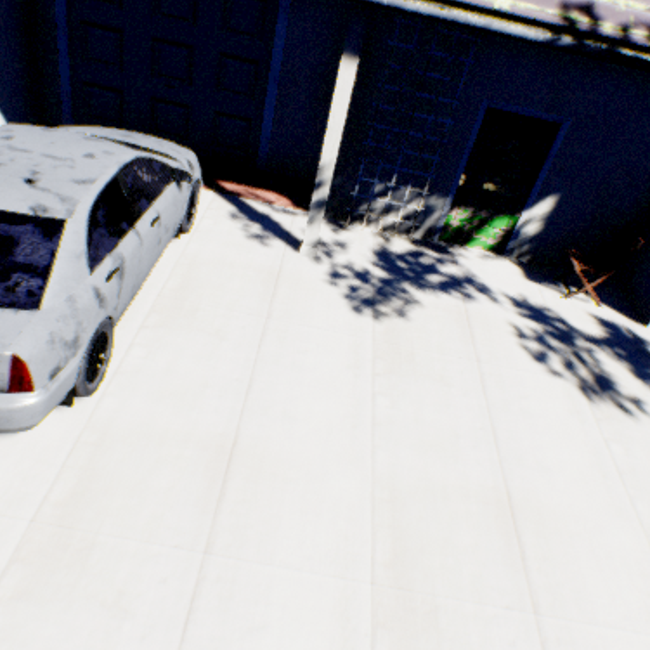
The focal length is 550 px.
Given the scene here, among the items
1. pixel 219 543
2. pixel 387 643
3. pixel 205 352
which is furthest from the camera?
pixel 205 352

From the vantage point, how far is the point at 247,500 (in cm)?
455

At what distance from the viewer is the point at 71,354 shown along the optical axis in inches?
171

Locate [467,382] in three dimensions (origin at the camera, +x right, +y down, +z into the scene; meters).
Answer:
(1.58, 0.61, 6.22)

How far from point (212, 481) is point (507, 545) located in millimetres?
2488

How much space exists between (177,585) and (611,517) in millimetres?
3815

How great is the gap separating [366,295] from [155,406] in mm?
3123

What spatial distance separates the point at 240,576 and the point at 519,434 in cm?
315

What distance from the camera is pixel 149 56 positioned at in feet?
27.8

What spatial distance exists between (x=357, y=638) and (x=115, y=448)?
237 centimetres

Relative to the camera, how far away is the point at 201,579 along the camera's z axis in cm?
401

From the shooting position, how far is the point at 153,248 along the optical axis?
228 inches

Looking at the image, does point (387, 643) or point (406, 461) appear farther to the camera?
point (406, 461)

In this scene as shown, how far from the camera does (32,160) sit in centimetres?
479

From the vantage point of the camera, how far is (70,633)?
142 inches

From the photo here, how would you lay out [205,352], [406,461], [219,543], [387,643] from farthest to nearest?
[205,352]
[406,461]
[219,543]
[387,643]

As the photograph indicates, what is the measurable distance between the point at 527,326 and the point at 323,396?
327 centimetres

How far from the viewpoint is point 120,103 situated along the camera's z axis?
8.96 m

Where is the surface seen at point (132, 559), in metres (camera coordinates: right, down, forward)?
(-1.35, 1.63, 4.02)

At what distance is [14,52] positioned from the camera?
26.4ft

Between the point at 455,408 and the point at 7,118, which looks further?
the point at 7,118

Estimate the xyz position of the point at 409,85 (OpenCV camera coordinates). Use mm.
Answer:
(1141, -3238, 7252)
